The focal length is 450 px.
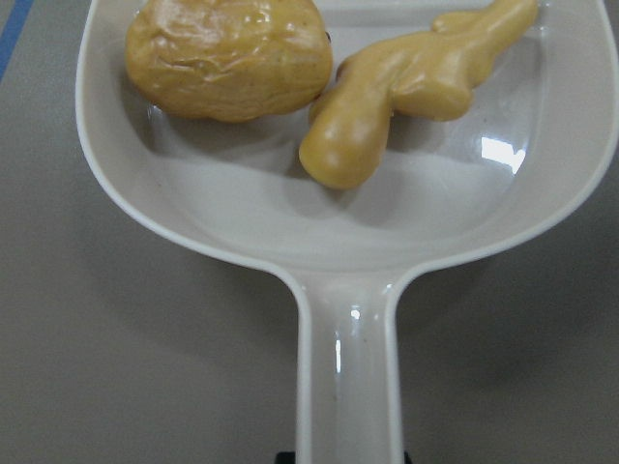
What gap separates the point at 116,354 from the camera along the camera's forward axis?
206mm

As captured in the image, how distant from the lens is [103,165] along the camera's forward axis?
0.18m

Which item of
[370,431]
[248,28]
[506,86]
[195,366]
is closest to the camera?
[370,431]

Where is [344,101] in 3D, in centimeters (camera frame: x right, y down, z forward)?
(1.5, -5.8, 19.6)

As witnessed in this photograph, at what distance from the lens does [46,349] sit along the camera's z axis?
0.679 ft

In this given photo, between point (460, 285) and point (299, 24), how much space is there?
135 mm

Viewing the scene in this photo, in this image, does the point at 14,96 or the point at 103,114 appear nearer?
the point at 103,114

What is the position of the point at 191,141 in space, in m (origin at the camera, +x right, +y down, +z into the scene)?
(-0.058, -0.046, 0.222)

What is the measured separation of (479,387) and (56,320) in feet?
0.64

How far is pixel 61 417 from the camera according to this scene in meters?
0.20

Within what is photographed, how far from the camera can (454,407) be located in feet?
0.64

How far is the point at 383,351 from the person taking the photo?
14.9 centimetres

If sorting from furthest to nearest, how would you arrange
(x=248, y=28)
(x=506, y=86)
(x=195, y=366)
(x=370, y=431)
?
(x=506, y=86)
(x=195, y=366)
(x=248, y=28)
(x=370, y=431)

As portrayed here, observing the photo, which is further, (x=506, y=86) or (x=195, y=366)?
(x=506, y=86)

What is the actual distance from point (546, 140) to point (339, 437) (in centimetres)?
16.5

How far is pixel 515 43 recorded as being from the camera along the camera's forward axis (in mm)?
228

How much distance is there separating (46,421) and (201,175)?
0.13 metres

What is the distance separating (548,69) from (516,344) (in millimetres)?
135

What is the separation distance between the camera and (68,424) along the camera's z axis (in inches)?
7.83

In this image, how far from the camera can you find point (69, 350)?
0.21 metres

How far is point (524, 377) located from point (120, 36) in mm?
238

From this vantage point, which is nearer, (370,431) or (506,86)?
(370,431)

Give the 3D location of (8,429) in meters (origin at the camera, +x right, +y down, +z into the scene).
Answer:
(-0.135, 0.087, 0.199)
